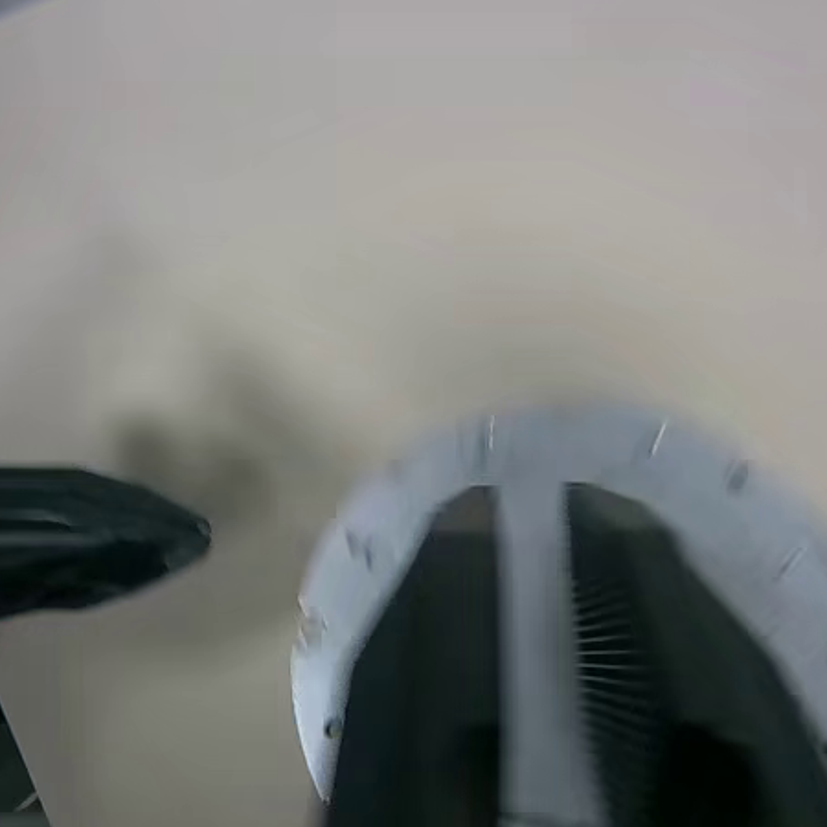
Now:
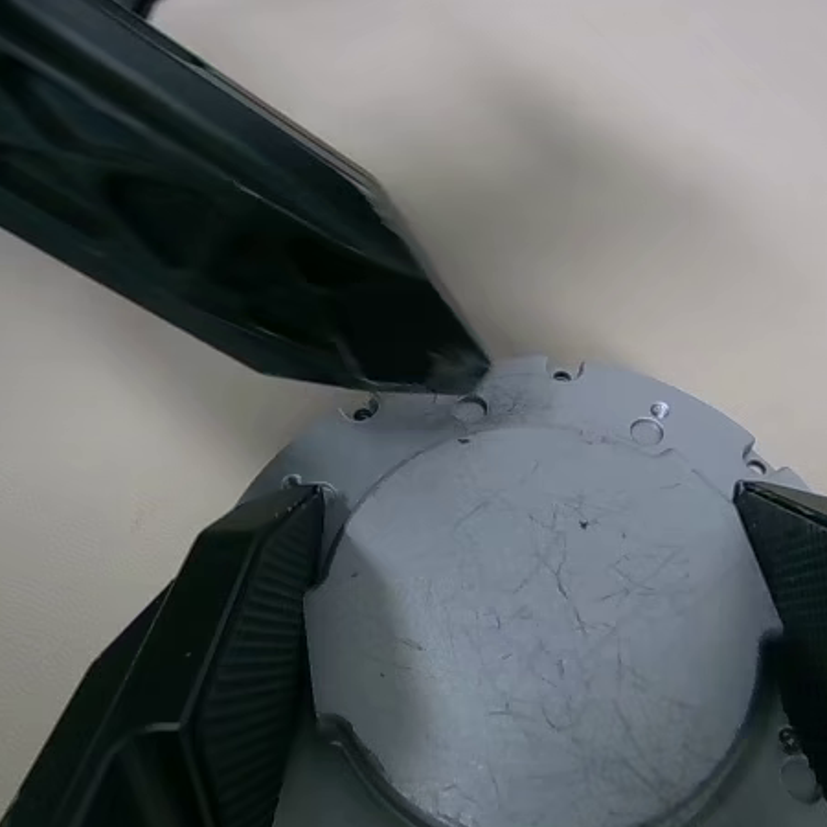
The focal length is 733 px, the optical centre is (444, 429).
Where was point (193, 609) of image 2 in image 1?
on the gripper
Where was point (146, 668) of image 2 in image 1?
on the gripper
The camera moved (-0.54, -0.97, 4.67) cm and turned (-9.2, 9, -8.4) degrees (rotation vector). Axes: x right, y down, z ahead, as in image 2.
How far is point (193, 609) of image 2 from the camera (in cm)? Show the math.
In image 1: it moves with the camera, so can't triangulate
Depth by eye ≈ 6.6 cm
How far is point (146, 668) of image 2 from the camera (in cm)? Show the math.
In image 1: it moves with the camera, so can't triangulate
Depth by eye ≈ 6.1 cm
